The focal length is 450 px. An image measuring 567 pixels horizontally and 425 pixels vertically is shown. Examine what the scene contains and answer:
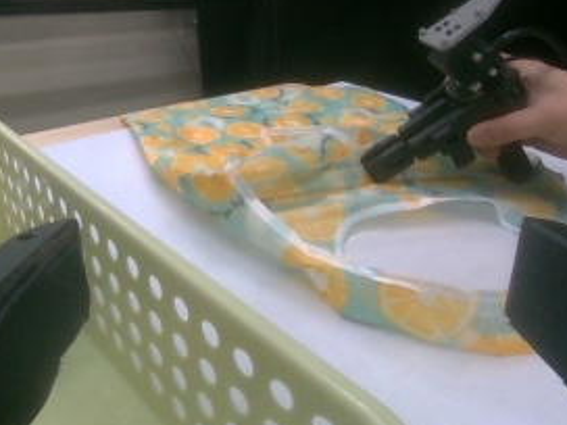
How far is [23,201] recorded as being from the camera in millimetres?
239

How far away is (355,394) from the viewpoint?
10.8cm

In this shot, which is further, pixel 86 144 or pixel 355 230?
pixel 86 144

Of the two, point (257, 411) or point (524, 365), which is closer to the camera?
point (257, 411)

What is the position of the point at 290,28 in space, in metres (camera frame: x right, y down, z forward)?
(0.019, -0.523, 1.277)

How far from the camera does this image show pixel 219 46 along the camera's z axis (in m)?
1.532

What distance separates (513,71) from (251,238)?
9.59 inches

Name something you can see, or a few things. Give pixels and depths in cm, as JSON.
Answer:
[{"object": "basket", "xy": [155, 269], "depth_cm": 15.4}]

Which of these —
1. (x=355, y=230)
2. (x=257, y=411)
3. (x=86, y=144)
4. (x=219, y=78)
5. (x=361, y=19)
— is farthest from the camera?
(x=219, y=78)

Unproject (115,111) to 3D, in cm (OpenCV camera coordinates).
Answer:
(-62.7, -37.7, 164.2)

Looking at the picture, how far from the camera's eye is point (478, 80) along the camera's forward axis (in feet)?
1.180

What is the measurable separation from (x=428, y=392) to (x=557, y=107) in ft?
0.836

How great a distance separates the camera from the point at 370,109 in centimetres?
58.1

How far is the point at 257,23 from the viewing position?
1.373 metres

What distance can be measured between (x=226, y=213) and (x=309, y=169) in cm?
10.1

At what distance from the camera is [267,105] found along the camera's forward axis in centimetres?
56.4

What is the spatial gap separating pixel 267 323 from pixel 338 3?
3.754ft

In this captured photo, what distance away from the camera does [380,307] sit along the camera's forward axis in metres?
0.248
